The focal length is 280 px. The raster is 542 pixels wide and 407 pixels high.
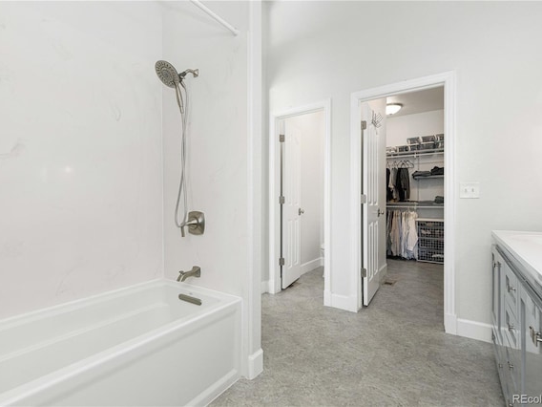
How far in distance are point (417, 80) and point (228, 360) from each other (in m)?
2.63

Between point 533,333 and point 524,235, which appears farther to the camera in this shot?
point 524,235

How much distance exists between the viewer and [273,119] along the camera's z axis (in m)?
3.35

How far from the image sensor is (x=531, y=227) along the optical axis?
80.6 inches

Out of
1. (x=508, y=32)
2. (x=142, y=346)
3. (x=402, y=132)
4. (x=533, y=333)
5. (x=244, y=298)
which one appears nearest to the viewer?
(x=533, y=333)

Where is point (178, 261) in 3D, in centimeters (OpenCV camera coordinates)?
(-70, 44, 214)

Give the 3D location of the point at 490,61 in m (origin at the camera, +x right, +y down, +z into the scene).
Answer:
(1.67, -1.08, 2.17)

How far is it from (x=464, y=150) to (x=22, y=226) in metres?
3.04

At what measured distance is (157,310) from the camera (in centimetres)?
205

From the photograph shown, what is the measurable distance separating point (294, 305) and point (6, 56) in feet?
9.53

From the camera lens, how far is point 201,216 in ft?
6.47

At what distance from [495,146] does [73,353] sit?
316 centimetres

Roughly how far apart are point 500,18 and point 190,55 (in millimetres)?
2330

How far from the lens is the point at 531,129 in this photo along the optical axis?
2045mm

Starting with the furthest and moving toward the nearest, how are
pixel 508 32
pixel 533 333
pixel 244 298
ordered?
pixel 508 32
pixel 244 298
pixel 533 333

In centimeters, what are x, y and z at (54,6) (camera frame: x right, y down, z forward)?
(-126, -115, 164)

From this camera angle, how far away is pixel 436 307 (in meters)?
2.92

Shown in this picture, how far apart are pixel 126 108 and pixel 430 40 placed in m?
2.52

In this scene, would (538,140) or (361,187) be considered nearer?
(538,140)

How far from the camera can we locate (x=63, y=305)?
166cm

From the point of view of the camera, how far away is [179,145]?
2.13m

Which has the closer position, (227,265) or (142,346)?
(142,346)

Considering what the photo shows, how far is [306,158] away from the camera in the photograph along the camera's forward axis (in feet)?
14.0
